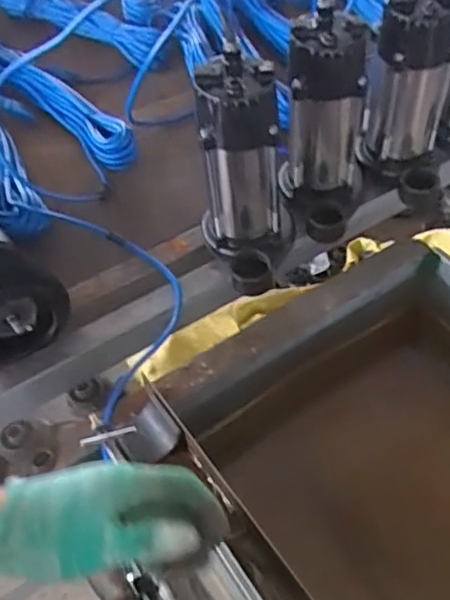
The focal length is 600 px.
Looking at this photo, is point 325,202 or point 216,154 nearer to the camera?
point 216,154

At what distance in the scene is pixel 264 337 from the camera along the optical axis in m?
0.72

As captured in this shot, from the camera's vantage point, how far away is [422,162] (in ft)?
2.79

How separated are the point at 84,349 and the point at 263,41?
64.4cm

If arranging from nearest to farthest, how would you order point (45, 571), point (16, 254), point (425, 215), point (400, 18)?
1. point (45, 571)
2. point (16, 254)
3. point (400, 18)
4. point (425, 215)

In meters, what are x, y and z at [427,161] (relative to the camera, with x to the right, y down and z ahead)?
(0.287, -0.194, 0.857)

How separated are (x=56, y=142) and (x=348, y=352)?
0.58m

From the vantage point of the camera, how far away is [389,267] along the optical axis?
0.79 m

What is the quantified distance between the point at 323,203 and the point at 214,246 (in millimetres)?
150

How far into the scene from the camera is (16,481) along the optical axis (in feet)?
1.28

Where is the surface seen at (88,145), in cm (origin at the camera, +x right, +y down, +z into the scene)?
(-19.5, -22.2, 94.9)

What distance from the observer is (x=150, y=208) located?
1.03 metres

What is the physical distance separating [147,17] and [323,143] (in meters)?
0.45

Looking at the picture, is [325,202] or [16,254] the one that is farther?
[325,202]

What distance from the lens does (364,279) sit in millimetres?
767

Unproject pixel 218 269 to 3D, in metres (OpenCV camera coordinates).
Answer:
(-0.006, -0.037, 0.785)

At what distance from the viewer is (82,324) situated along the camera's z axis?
79.5cm

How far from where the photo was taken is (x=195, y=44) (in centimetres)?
109.6

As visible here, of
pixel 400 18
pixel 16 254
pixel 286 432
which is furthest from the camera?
pixel 286 432

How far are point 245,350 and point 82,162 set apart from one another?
50.8cm

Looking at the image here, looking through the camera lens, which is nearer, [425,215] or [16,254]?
[16,254]

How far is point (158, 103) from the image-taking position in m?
1.05

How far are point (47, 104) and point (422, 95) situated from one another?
543 mm
